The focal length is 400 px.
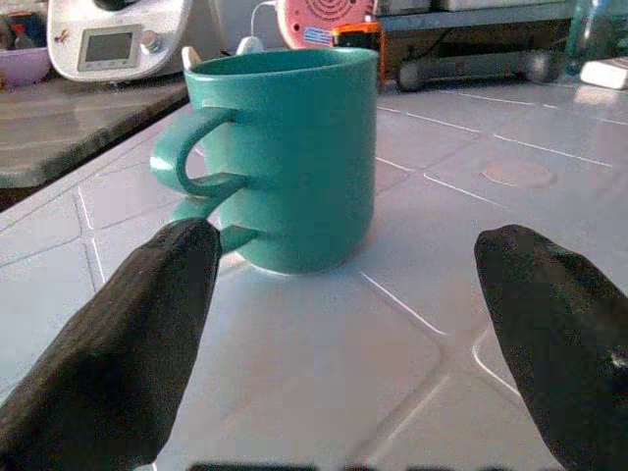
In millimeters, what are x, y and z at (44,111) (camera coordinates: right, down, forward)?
(-407, -179, 601)

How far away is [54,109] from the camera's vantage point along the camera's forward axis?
0.608 metres

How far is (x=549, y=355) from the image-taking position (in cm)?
7.1

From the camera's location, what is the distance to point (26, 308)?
18.6 centimetres

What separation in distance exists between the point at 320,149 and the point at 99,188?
23.3 centimetres

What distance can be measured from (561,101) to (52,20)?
0.852m

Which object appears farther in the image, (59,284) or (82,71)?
(82,71)

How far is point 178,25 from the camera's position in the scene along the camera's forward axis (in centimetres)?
68.3

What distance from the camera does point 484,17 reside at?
0.546 meters

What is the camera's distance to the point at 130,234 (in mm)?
241

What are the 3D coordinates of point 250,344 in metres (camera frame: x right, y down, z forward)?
(-0.025, 0.044, 0.153)

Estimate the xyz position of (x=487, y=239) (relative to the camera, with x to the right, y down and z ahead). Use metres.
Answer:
(0.042, 0.002, 0.097)

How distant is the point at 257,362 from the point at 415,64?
451 mm

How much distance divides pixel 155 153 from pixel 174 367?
8.1cm

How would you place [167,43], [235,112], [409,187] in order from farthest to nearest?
[167,43] > [409,187] > [235,112]

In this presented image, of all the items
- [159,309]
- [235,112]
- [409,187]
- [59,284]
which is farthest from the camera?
[409,187]

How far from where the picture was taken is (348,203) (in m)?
0.176

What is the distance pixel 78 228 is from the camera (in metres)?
0.256

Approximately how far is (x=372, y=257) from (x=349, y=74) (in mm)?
89

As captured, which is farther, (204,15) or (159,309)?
(204,15)

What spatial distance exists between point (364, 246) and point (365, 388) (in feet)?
0.282

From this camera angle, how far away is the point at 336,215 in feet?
0.572

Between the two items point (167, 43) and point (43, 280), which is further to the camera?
point (167, 43)
